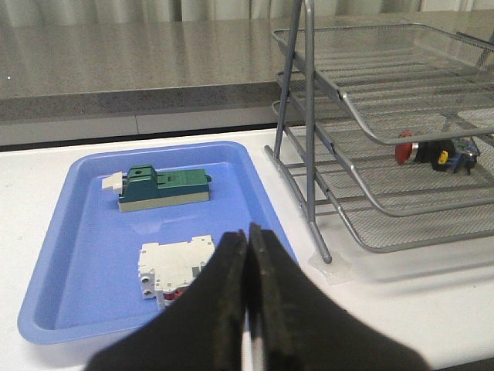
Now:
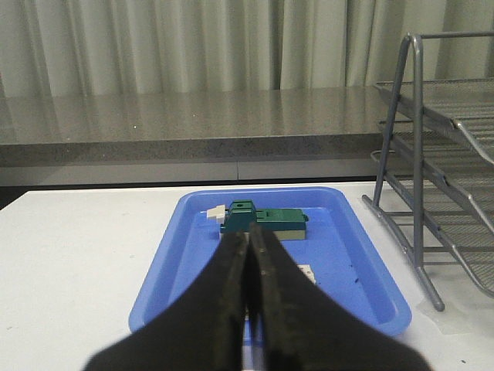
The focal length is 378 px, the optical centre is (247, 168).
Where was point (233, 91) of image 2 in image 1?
[128, 24]
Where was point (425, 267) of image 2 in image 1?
[317, 219]
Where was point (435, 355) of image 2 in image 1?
hidden
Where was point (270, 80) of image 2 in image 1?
[170, 11]
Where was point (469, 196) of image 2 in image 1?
[352, 166]
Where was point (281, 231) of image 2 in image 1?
[184, 195]
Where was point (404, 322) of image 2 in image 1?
hidden
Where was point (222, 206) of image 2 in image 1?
[119, 174]
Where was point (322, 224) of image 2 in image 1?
[225, 181]
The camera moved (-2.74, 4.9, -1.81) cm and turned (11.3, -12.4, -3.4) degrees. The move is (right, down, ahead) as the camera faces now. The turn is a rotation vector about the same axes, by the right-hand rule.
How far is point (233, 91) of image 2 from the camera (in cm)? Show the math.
Same point in image 1: (128, 24)
Lens distortion: small
Without the rotation = (128, 24) rotated by (-11.3, 12.4, 3.4) degrees = (223, 105)
Disparity in y = 105 − 91 = 14 px
Pixels from centre = 105 − 168 = -63 px
Depth = (focal length × move down − pixels from centre × move ahead) / disparity = (378 × 4.9 − (-63) × (-1.81)) / 14 = (1852.2 − 114.03) / 14 = 1738.17 / 14 = 124.2 cm
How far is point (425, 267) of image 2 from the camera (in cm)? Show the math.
Same point in image 1: (317, 219)
Lens distortion: small
Without the rotation = (317, 219) rotated by (-11.3, 12.4, 3.4) degrees = (407, 312)
Disparity in y = 312 − 267 = 45 px
Pixels from centre = 312 − 168 = 144 px
Depth = (focal length × move down − pixels from centre × move ahead) / disparity = (378 × 4.9 − 144 × (-1.81)) / 45 = (1852.2 − (-260.64)) / 45 = 2112.84 / 45 = 47.0 cm
